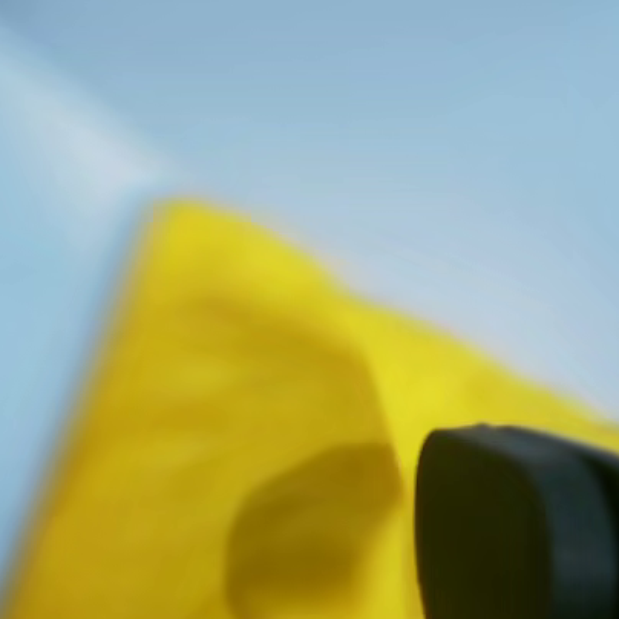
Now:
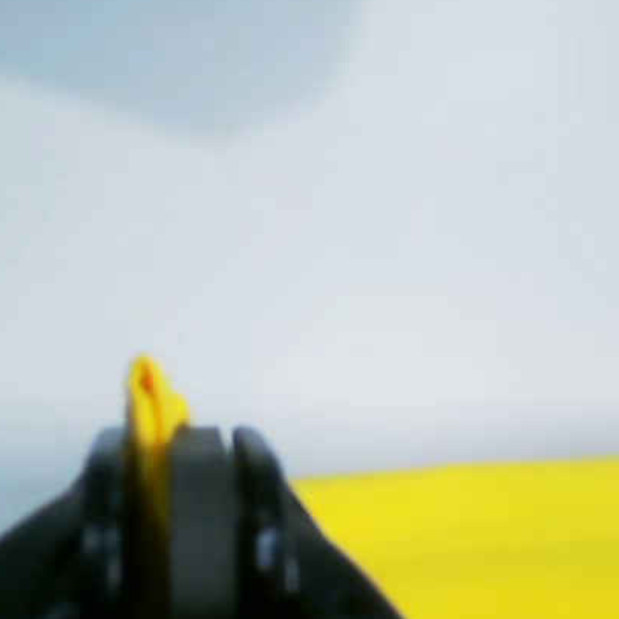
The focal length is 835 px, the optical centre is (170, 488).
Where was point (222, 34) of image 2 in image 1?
[576, 344]
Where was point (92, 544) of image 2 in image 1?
on the gripper
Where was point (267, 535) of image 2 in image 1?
on the gripper
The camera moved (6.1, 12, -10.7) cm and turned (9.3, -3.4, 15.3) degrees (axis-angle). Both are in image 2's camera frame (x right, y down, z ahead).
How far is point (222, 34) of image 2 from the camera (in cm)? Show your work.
In image 1: (576, 344)
Lens distortion: small
Corrected for the turn = (576, 344) rotated by (-9.3, 3.4, -15.3) degrees = (592, 369)
Parallax in x = 592 - 222 = 370 px
Pixels from centre = 592 - 170 = 422 px
Depth = (focal length * move right - pixels from centre * move ahead) / parallax = (835 * 6.1 - 422 * (-10.7)) / 370 = (5093.5 - (-4515.4)) / 370 = 9608.9 / 370 = 26.0 cm
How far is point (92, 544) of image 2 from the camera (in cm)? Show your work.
In image 1: it moves with the camera, so can't triangulate
Depth by eye ~ 9.3 cm
